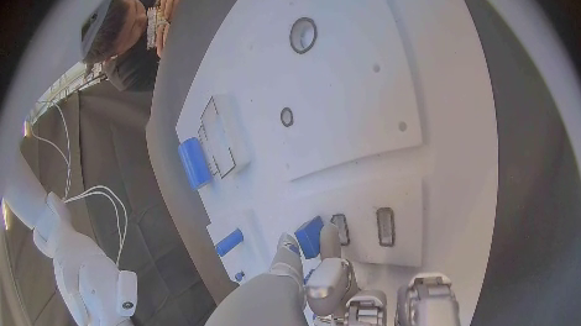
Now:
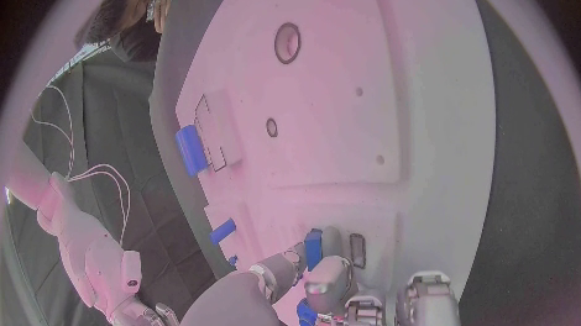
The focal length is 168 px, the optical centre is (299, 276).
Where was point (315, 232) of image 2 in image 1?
[338, 218]
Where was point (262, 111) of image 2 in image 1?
[276, 104]
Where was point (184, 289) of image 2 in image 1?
[185, 322]
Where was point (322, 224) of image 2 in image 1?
[342, 208]
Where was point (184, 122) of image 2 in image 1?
[186, 137]
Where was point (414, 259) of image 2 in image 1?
[442, 225]
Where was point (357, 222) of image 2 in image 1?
[384, 196]
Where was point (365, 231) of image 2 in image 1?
[393, 202]
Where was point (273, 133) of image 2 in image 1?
[289, 123]
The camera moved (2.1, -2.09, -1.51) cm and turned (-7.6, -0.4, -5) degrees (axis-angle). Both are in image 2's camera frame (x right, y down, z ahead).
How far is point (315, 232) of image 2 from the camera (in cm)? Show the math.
In image 1: (338, 218)
Lens distortion: too large to triangulate
Estimated depth ~ 13.1 cm
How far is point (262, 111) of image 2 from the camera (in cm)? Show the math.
In image 1: (276, 104)
Lens distortion: too large to triangulate
Estimated depth ~ 10.7 cm
